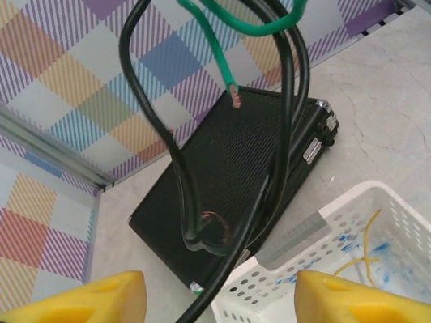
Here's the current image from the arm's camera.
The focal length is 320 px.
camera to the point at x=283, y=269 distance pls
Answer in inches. roughly 13.3 inches
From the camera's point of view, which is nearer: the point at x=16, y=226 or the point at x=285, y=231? the point at x=285, y=231
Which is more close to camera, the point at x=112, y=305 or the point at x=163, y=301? the point at x=112, y=305
